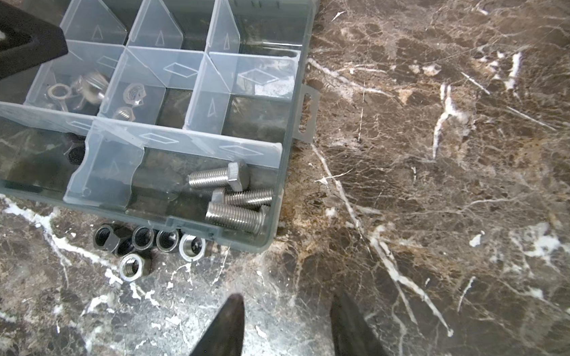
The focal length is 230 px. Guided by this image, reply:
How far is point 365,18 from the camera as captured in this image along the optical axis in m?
0.236

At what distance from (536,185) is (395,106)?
12.4 cm

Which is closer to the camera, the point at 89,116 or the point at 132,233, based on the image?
the point at 89,116

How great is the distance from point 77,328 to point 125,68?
0.211m

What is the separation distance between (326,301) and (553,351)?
0.507 feet

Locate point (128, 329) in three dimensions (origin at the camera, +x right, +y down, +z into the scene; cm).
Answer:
(-13.1, 11.8, 19.4)

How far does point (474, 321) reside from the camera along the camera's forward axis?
6.47 inches

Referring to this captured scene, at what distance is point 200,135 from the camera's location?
161mm

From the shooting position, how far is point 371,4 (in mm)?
240

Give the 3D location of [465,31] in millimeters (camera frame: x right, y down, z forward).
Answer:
(177, -134, 219)

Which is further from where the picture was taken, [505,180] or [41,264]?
[41,264]

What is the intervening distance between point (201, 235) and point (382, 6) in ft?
0.897

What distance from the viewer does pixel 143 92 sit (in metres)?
0.213

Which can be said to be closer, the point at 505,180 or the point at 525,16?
the point at 505,180

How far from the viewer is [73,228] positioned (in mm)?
221

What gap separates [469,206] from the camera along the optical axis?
0.597 ft

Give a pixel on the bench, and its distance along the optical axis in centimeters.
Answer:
[456, 185], 18.7 centimeters

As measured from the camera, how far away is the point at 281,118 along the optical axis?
0.720 ft
